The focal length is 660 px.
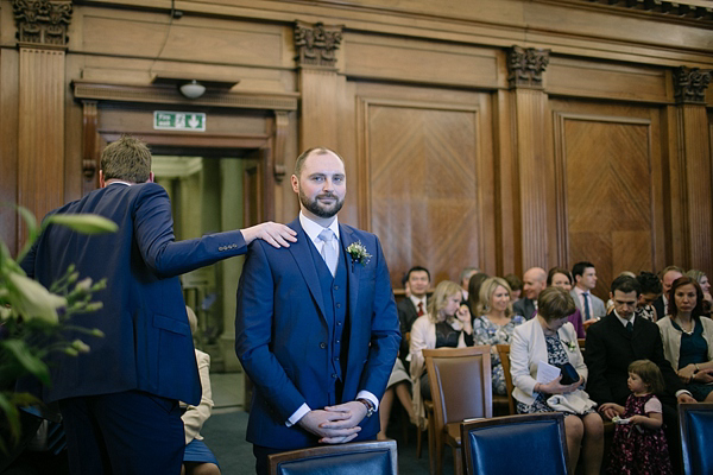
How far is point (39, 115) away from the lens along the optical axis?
5.51 m

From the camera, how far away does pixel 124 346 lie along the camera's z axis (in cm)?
206

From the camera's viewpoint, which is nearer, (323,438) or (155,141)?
(323,438)

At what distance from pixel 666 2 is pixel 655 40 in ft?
1.47

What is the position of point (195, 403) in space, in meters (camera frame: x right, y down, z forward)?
(-0.54, 0.56, 2.21)

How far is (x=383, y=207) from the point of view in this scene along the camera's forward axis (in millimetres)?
6902

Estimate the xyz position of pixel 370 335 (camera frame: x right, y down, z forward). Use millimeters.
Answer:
(53, 381, 2555)

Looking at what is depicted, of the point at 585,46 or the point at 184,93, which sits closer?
the point at 184,93

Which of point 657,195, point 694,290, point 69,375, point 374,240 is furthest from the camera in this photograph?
point 657,195

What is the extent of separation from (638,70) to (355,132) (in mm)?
3854

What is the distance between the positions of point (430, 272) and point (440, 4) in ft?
9.38

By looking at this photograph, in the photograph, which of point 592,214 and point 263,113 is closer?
point 263,113

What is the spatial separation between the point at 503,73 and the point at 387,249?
2423 millimetres

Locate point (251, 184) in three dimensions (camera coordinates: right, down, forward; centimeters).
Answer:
(-107, -54, 668)

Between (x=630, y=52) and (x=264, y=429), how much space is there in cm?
724

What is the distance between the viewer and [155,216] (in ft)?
6.90

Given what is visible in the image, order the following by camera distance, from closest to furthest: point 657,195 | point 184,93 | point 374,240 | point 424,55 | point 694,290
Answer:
point 374,240 → point 694,290 → point 184,93 → point 424,55 → point 657,195

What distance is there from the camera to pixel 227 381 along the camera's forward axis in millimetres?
8484

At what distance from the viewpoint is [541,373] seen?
4160mm

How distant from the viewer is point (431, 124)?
716 cm

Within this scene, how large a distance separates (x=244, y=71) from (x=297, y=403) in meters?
4.60

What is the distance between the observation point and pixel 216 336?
959 centimetres
